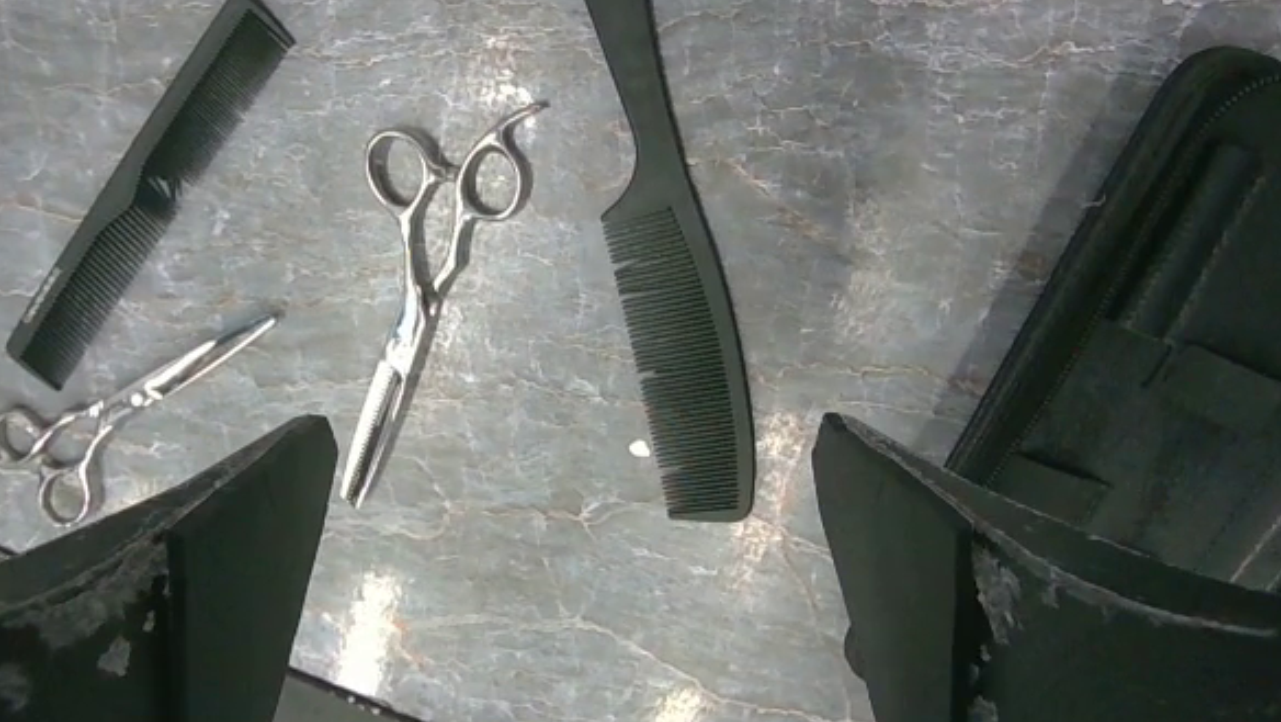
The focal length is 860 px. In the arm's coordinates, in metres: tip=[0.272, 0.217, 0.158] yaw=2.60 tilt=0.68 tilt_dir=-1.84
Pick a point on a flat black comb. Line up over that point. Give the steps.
Flat black comb: at (152, 189)
Spot straight below the gripper: (667, 284)
Offset right in the image ≈ -0.191 m
Offset up in the image ≈ 0.031 m
Image right, in the arm's axes = (cos(yaw), sin(yaw)) = (cos(2.60), sin(2.60)) = (-0.857, 0.516)
Image up, in the arm's axes = (-sin(yaw), cos(yaw)) = (-0.516, -0.857)
Move = offset right × image right + offset up × image up = -0.191 × (-0.857, 0.516) + 0.031 × (-0.516, -0.857) = (0.148, -0.125) m
Target = tip + move = (0.272, 0.217) + (0.148, -0.125) = (0.420, 0.092) m
Distance to move = √(0.148² + (-0.125)²) = 0.194 m
Lined up already (within 0.02 m)? 0.194 ≥ 0.02, so no
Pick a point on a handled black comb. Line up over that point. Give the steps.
Handled black comb: at (659, 224)
Spot straight below the gripper: (667, 284)
Offset right in the image ≈ -0.003 m
Offset up in the image ≈ 0.020 m
Image right, in the arm's axes = (cos(yaw), sin(yaw)) = (cos(2.60), sin(2.60)) = (-0.857, 0.516)
Image up, in the arm's axes = (-sin(yaw), cos(yaw)) = (-0.516, -0.857)
Move = offset right × image right + offset up × image up = -0.003 × (-0.857, 0.516) + 0.020 × (-0.516, -0.857) = (-0.008, -0.019) m
Target = tip + move = (0.272, 0.217) + (-0.008, -0.019) = (0.264, 0.198) m
Distance to move = √((-0.008)² + (-0.019)²) = 0.021 m
Lined up already (within 0.02 m)? 0.021 ≥ 0.02, so no
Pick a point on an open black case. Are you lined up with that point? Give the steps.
Open black case: at (1159, 356)
Spot straight below the gripper: (667, 284)
Offset right in the image ≈ 0.146 m
Offset up in the image ≈ -0.015 m
Image right, in the arm's axes = (cos(yaw), sin(yaw)) = (cos(2.60), sin(2.60)) = (-0.857, 0.516)
Image up, in the arm's axes = (-sin(yaw), cos(yaw)) = (-0.516, -0.857)
Move = offset right × image right + offset up × image up = 0.146 × (-0.857, 0.516) + (-0.015) × (-0.516, -0.857) = (-0.117, 0.088) m
Target = tip + move = (0.272, 0.217) + (-0.117, 0.088) = (0.155, 0.305) m
Distance to move = √((-0.117)² + 0.088²) = 0.146 m
Lined up (within 0.02 m)? 0.146 ≥ 0.02, so no
